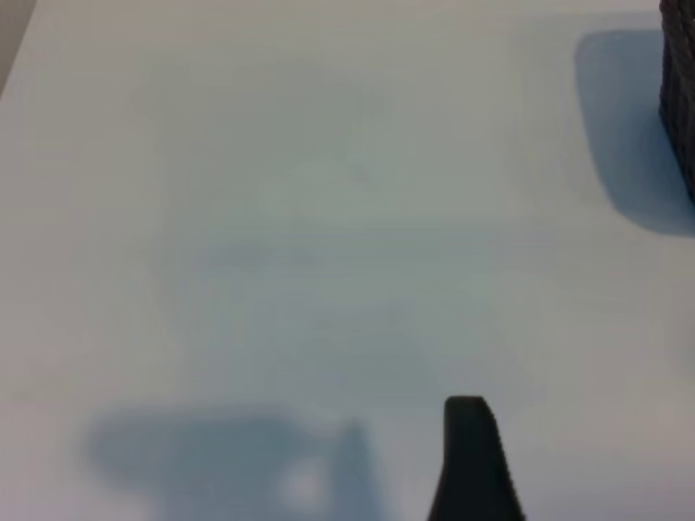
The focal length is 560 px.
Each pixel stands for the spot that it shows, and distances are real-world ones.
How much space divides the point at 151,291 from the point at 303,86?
21.0cm

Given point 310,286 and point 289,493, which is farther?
point 310,286

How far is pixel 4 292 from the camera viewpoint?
14.45 inches

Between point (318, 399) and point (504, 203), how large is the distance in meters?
0.189

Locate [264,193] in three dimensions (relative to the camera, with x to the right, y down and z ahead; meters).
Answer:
(-0.065, -0.038, 0.407)

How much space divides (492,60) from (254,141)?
213mm

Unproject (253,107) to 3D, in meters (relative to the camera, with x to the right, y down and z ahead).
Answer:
(-0.081, -0.111, 0.453)

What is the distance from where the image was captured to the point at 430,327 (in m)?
0.351

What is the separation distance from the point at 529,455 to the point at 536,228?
153 millimetres

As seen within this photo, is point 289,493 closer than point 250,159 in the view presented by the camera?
Yes

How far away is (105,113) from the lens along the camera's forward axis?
1.479 feet

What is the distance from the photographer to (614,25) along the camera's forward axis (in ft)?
1.639

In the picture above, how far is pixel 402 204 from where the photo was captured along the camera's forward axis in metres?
0.401

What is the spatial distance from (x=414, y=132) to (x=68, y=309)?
27.3cm

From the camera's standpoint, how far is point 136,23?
20.03 inches

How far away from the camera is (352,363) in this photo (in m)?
0.339

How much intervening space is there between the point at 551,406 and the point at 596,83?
0.278 metres

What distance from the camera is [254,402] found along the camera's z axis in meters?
0.327

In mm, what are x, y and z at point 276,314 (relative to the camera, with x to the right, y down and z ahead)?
(-50, 43, 357)

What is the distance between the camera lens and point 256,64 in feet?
1.571

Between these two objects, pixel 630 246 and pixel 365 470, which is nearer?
pixel 365 470
